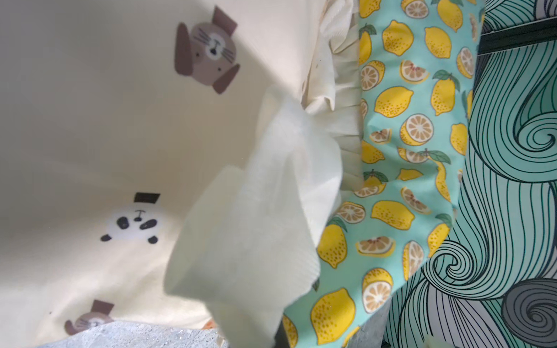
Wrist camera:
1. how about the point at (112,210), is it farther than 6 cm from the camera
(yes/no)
Yes.
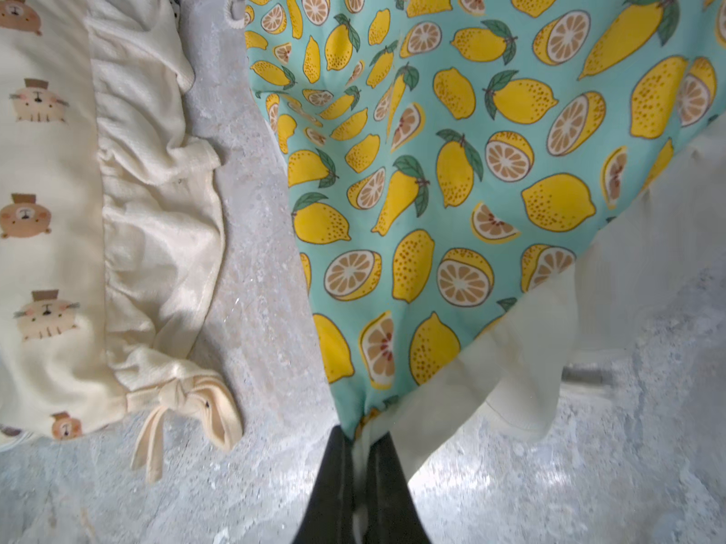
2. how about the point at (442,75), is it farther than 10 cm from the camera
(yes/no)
Yes.
